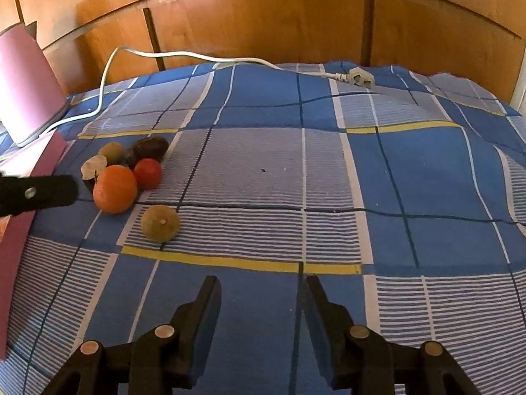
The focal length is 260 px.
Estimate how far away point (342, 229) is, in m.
0.165
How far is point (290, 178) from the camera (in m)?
0.201
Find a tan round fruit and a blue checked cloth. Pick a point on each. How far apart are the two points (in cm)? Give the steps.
Tan round fruit: at (161, 222), depth ≈ 15.7 cm
Blue checked cloth: at (435, 215), depth ≈ 16.5 cm
Offset across the image ≈ 19.7 cm
Depth offset = 16.5 − 15.7 = 0.8 cm
Straight-line distance = √(offset across the image² + depth offset²) = √(19.7² + 0.8²) = 19.7 cm
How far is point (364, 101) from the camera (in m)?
0.238
